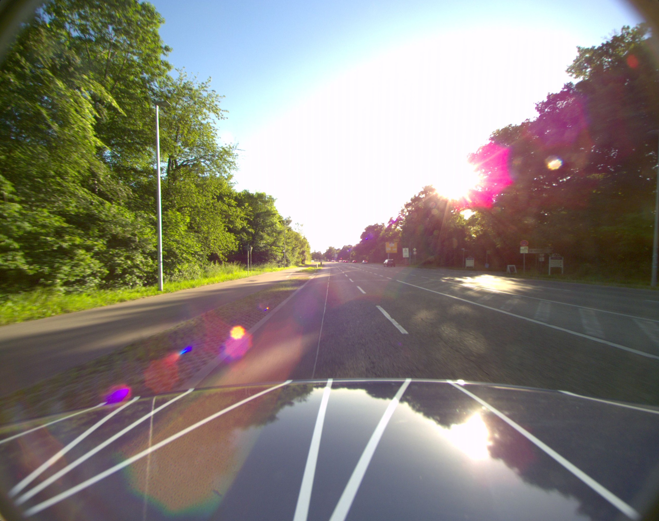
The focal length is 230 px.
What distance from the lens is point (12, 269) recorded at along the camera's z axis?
21.2 ft

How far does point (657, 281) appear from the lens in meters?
14.0

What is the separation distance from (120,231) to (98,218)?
1761mm

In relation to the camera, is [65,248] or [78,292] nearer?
[65,248]

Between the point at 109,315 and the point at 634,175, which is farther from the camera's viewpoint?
the point at 634,175

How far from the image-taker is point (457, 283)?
15817 millimetres

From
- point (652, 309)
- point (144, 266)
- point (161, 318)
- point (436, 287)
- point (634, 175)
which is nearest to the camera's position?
point (161, 318)

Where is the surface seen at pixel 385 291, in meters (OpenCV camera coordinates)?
(2.92, 1.48, 12.27)

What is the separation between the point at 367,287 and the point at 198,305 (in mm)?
8707

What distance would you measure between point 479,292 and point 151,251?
15827 mm

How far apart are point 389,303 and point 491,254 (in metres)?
35.3

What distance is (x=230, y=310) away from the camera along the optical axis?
7.77m

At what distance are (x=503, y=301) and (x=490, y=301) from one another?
402 mm

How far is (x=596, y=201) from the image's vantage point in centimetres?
1580

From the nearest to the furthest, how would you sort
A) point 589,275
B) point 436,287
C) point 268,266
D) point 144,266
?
point 144,266 → point 436,287 → point 589,275 → point 268,266

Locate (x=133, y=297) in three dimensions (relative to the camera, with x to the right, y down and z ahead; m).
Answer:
(-8.01, 1.41, 9.39)

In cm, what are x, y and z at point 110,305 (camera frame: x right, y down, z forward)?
(-772, 150, 810)

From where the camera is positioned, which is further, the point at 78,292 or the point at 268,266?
the point at 268,266

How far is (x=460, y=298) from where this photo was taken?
31.8ft

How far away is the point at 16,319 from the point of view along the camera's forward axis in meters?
5.83

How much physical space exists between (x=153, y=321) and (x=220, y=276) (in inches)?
478

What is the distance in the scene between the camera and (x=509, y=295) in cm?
1012

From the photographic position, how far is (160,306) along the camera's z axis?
8.51 m
